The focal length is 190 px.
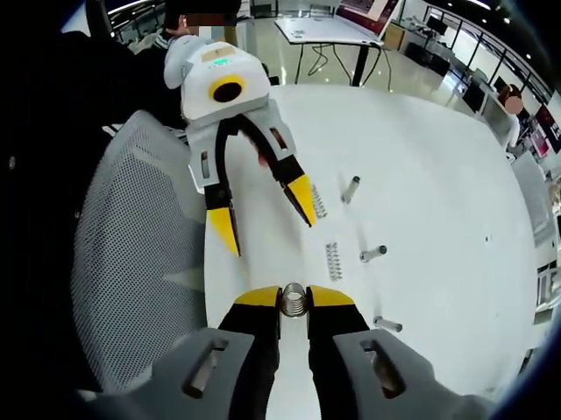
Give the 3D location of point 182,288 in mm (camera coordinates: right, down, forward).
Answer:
(-155, 120, 224)

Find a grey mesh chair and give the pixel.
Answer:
(132, 254)

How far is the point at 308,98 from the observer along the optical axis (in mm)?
395

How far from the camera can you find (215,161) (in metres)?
0.16

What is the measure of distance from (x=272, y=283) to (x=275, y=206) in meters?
0.11

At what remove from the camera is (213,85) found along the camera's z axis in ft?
0.33

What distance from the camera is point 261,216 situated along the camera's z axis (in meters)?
0.27

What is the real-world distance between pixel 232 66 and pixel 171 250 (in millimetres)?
244

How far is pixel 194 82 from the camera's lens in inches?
3.69

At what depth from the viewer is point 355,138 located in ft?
1.10

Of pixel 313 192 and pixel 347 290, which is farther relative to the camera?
pixel 313 192

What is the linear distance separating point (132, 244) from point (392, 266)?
1.174 ft

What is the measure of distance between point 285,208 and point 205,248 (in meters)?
0.14

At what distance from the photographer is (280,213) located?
0.27 m

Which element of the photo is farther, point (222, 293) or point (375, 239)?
point (375, 239)

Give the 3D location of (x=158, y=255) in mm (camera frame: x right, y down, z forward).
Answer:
(-176, 65, 202)

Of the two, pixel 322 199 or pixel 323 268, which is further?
pixel 322 199

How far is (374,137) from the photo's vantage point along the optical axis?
0.34 metres
